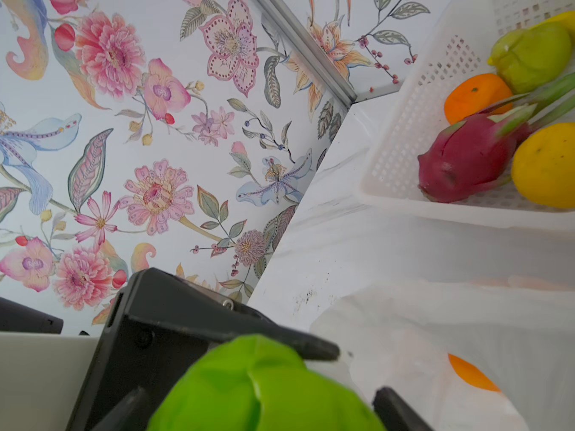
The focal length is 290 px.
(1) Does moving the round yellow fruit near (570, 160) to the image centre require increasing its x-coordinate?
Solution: no
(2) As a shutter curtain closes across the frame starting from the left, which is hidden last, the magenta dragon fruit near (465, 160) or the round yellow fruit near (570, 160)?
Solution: the round yellow fruit
